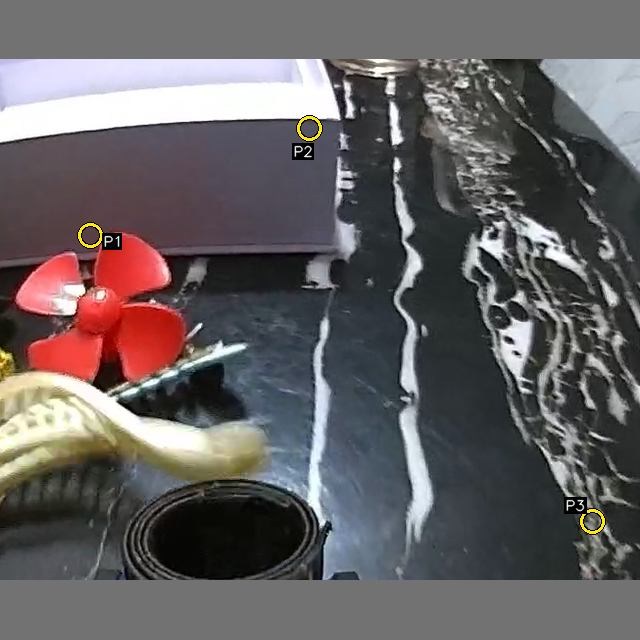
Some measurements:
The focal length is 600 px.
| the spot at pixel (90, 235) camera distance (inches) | 9.1 |
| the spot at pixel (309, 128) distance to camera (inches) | 8.4 |
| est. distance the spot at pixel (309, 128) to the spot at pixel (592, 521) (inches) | 6.3 |
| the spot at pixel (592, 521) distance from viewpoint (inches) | 6.2 |
